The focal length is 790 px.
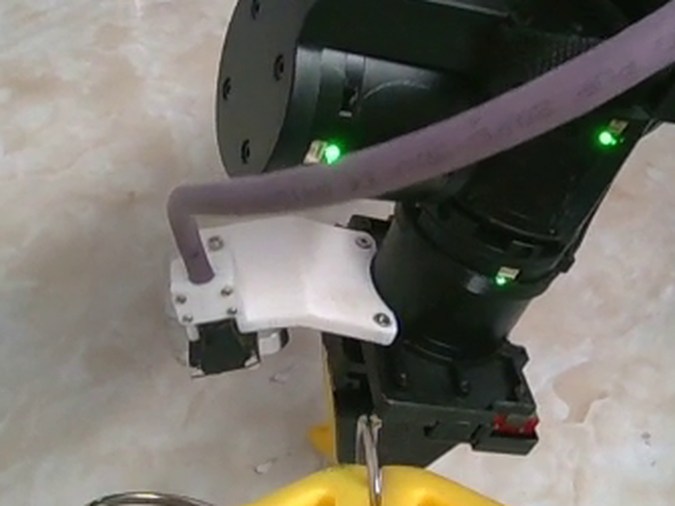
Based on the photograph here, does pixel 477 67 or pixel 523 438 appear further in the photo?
pixel 523 438

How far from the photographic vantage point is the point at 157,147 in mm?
521

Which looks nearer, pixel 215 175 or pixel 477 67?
pixel 477 67

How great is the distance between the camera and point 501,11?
0.604 feet

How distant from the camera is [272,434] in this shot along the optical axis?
15.40 inches

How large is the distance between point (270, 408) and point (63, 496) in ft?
0.34

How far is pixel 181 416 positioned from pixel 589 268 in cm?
27.4

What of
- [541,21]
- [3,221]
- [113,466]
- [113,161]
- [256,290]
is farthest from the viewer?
[113,161]

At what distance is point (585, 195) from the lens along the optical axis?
0.758 feet

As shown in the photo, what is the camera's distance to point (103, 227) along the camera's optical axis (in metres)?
0.47

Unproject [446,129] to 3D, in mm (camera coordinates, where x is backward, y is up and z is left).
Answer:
(-138, 22, -19)

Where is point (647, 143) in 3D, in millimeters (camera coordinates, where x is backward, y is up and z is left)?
(-614, 87, -246)

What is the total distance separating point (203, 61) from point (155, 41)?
0.04 meters

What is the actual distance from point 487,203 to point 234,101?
0.08m

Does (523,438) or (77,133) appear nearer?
(523,438)

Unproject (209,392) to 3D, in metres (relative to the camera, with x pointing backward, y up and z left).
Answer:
(-0.402, -0.070, 0.064)

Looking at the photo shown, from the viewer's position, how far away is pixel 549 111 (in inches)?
5.15

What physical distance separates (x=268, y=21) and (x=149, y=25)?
1.507 ft

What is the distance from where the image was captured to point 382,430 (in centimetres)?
27.7

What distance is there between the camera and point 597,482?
400mm

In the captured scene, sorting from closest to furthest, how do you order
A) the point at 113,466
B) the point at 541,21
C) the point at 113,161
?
the point at 541,21 < the point at 113,466 < the point at 113,161

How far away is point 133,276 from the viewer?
44.4 cm

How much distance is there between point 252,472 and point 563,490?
0.506 ft
